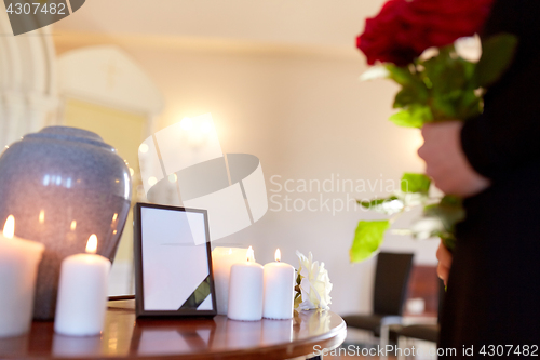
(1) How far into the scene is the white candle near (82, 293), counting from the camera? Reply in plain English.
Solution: The camera sees the white candle near (82, 293) at a depth of 953 millimeters.
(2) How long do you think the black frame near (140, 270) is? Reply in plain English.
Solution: Based on the photo, the length of the black frame near (140, 270) is estimated at 173 millimeters.
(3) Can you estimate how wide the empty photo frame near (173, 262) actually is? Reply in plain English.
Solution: The true width of the empty photo frame near (173, 262) is 120 millimeters.
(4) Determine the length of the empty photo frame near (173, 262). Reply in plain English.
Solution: The real-world length of the empty photo frame near (173, 262) comes to approximately 177 millimeters.
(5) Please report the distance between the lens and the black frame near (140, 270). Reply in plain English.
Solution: Judging by eye, the black frame near (140, 270) is 1111 millimeters from the camera.
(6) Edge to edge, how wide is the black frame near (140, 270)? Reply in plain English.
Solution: The width across the black frame near (140, 270) works out to 116 millimeters.
